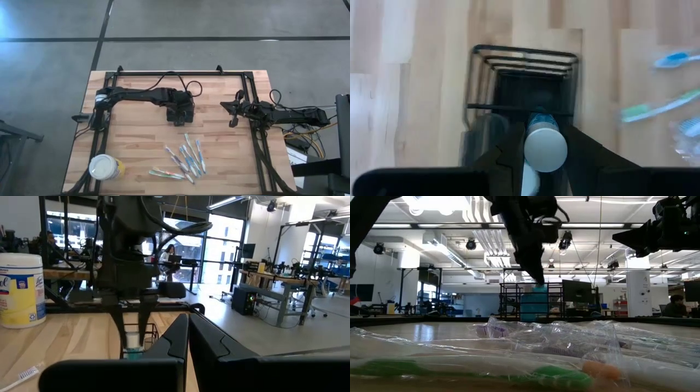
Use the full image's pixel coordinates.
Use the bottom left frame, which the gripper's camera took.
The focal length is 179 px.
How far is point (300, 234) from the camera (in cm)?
387.7
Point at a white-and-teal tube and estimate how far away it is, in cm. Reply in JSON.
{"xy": [133, 346], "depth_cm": 30.0}
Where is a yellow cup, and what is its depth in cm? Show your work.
Location: (21, 292)
Opposite edges: (23, 253), (23, 328)
Size in the image = 328 - 253 = 75 px
True size ≈ 21.7 cm
Distance = focal length * true size / size in the image = 179 * 21.7 / 75 = 51.8 cm
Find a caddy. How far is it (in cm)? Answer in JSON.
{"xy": [151, 335], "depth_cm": 55.3}
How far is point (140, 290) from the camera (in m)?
0.30
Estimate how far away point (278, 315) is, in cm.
302.2
